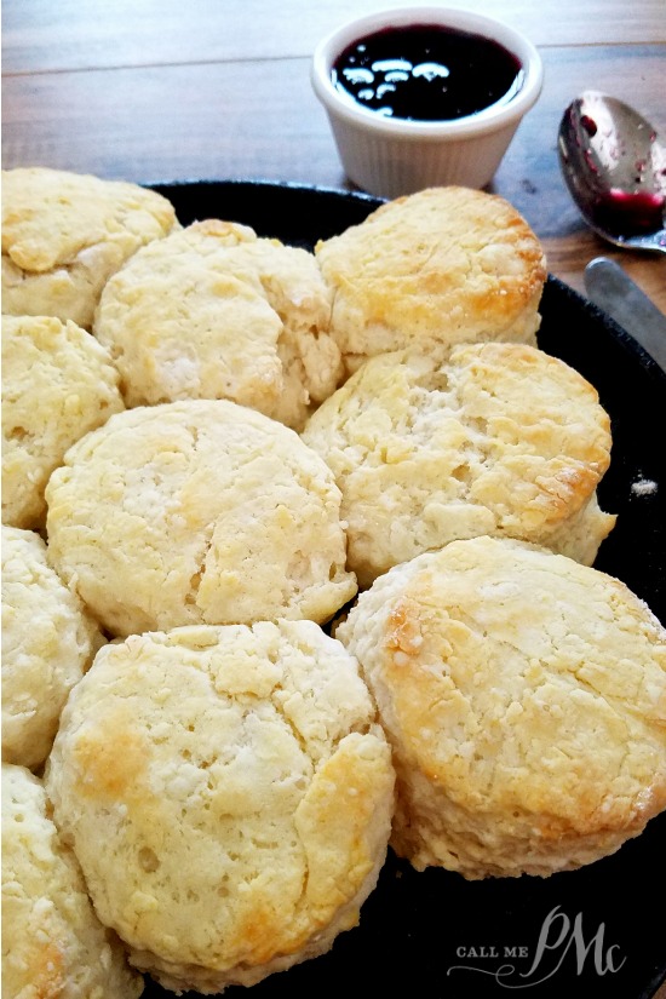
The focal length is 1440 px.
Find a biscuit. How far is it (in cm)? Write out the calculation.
Pixel: (225, 796)
Endpoints: (218, 629), (229, 981)
Span in pixels = √((229 − 218)² + (981 − 629)²) = 352 px
True span ≈ 7.6 cm
Depth = focal length × true span ÷ span in pixels = 1440 × 7.6 ÷ 352 = 31.1 cm
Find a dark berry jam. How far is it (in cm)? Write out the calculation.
Pixel: (428, 73)
Endpoints: (333, 70), (522, 75)
Span in pixels = √((522 − 333)² + (75 − 70)²) = 189 px
True span ≈ 5.9 cm
Depth = focal length × true span ÷ span in pixels = 1440 × 5.9 ÷ 189 = 45.0 cm
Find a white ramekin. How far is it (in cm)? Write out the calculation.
Pixel: (423, 141)
Endpoints: (331, 126), (539, 92)
Span in pixels = √((539 − 331)² + (126 − 92)²) = 211 px
True span ≈ 6.6 cm
Depth = focal length × true span ÷ span in pixels = 1440 × 6.6 ÷ 211 = 45.0 cm
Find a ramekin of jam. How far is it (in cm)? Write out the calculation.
Pixel: (425, 97)
Endpoints: (326, 109), (541, 82)
Span in pixels = √((541 − 326)² + (109 − 82)²) = 217 px
True span ≈ 6.8 cm
Depth = focal length × true span ÷ span in pixels = 1440 × 6.8 ÷ 217 = 45.1 cm
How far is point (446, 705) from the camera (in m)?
0.316
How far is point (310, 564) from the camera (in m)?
0.339
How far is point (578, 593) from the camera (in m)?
0.330
